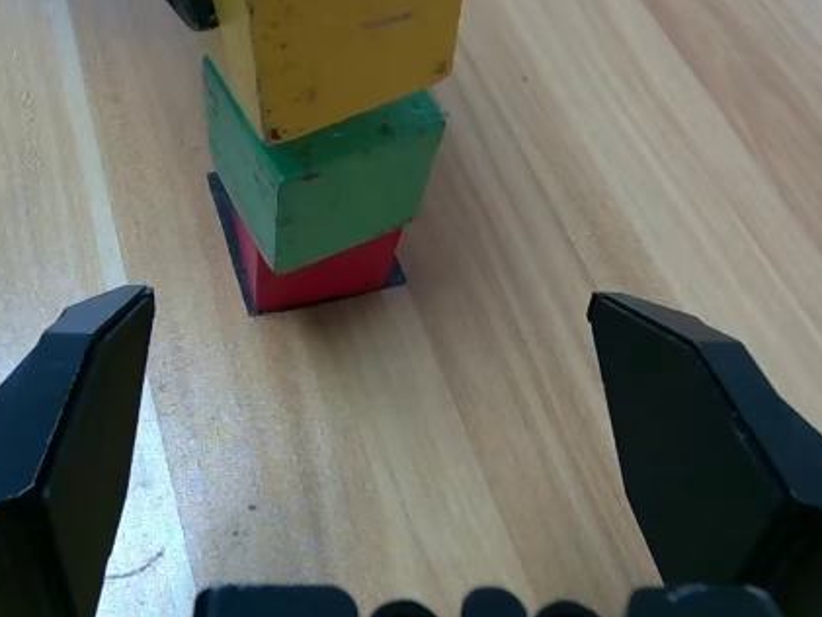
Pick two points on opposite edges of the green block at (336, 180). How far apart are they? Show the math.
True span ≈ 5.2 cm
Opposite edges: (211, 160), (421, 194)
Span in pixels = sqrt((421 - 211)^2 + (194 - 160)^2) = 213 px
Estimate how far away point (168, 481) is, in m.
0.20
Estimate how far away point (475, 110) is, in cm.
27.1
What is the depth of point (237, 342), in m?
0.22
